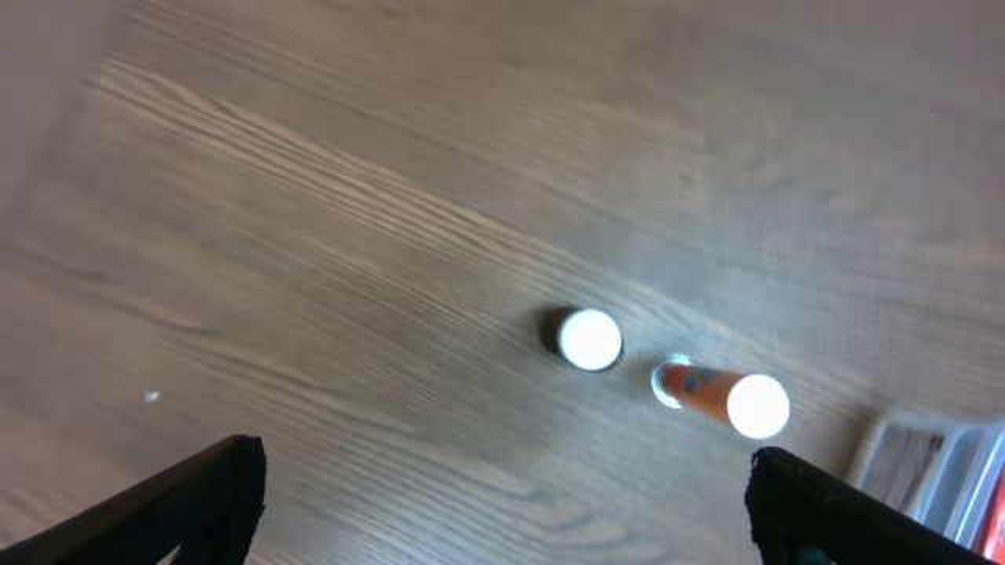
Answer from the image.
The physical width of the white cap seen at column 759, row 399 comes out to 0.03 m.
The distance from the camera to the white cap seen at column 759, row 399 is 0.23 m.
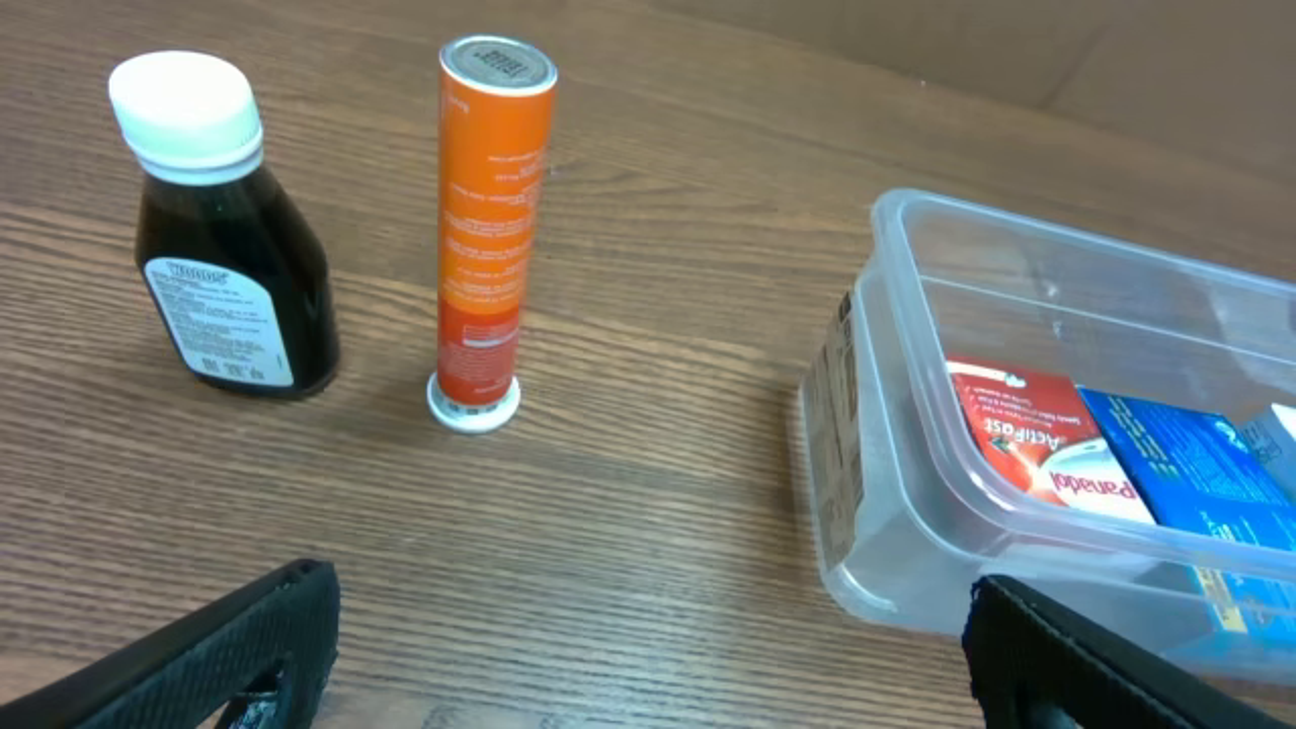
The physical width of the dark brown bottle seen at column 231, row 262 comes out to 0.05 m.
The distance from the camera to the orange tube seen at column 497, row 73 is 0.15 m.
